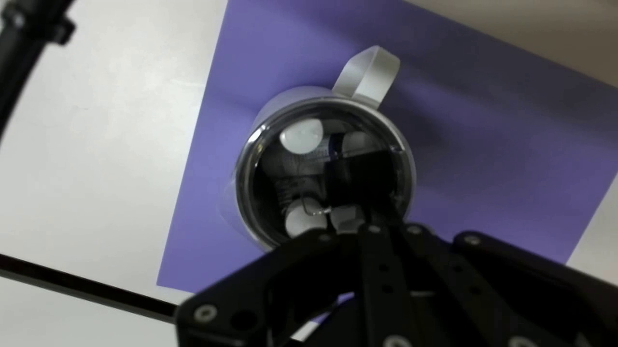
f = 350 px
Operator: State how much farther from the camera the purple mat at (270, 43) is than pixel (373, 290).
Robot: Roughly 0.151 m
Operator: Compute the depth difference, pixel (239, 60) minus pixel (443, 269).
Robot: Roughly 0.143 m
Operator: Give me the depth of pixel (10, 272).
Robot: Roughly 0.280 m
